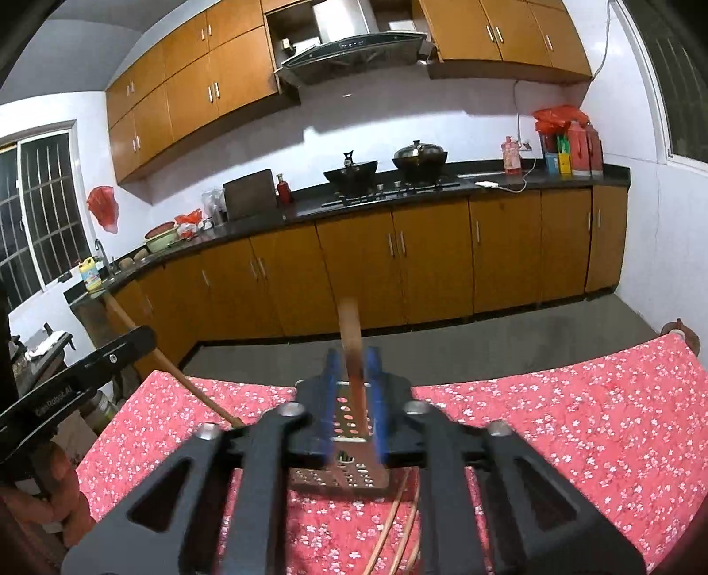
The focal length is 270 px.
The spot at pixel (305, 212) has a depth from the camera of 1.359 meters.
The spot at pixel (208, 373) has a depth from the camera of 1.511 meters.
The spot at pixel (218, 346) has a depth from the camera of 1.786 meters.
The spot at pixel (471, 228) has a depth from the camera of 1.213 meters.
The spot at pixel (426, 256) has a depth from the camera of 1.306 meters.
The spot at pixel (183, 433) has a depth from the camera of 0.356 meters.
